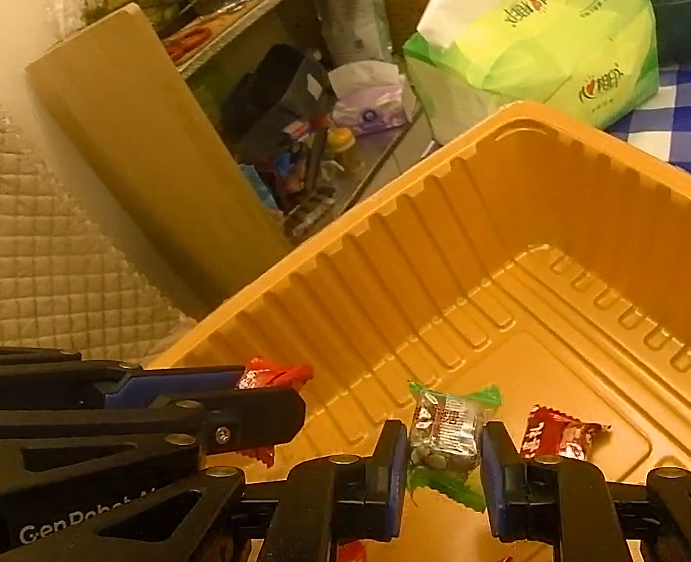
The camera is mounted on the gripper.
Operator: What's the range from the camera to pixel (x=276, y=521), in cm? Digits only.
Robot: 7.6
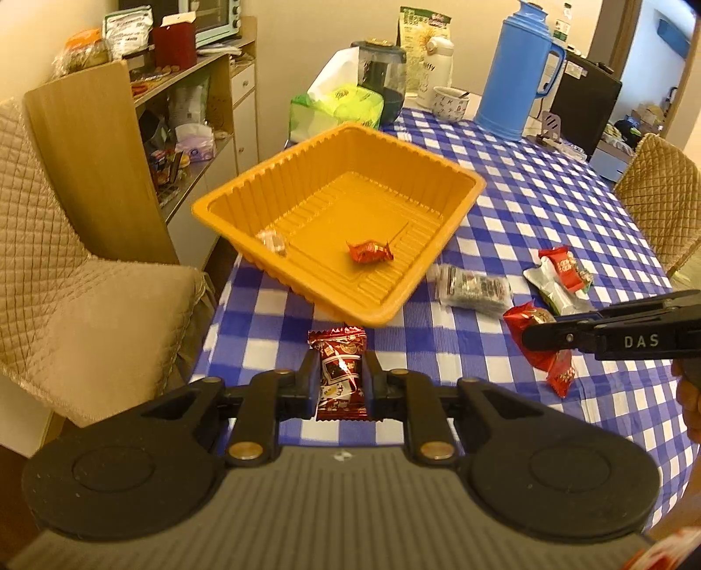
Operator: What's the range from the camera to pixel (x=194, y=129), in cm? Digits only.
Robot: 95.8
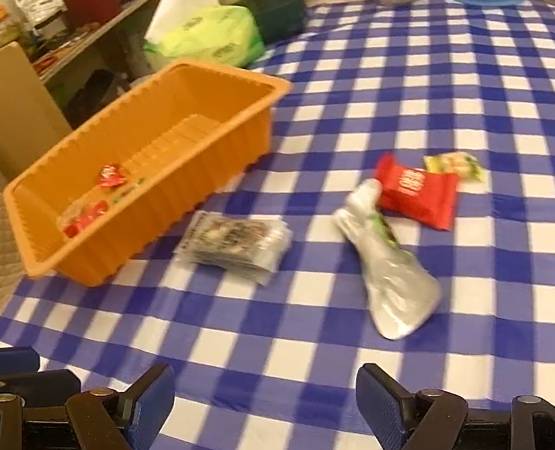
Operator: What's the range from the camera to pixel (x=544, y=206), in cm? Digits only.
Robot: 29.0
